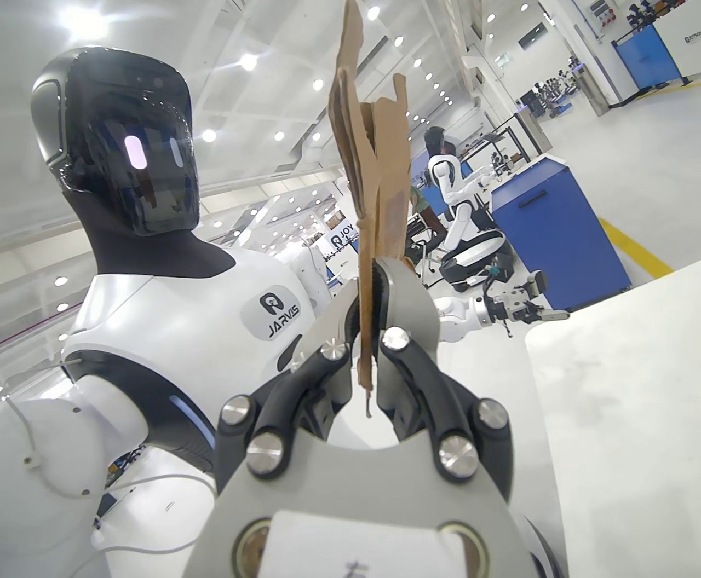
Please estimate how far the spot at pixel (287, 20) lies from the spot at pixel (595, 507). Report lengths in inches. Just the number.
213.2
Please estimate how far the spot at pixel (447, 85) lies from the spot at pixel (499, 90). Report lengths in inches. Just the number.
45.7
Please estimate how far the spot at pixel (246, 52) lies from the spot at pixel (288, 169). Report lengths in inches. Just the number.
119.1
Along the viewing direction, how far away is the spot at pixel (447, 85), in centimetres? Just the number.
619.9
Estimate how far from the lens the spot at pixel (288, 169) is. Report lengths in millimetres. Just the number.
6705
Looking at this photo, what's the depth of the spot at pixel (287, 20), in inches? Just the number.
144.0
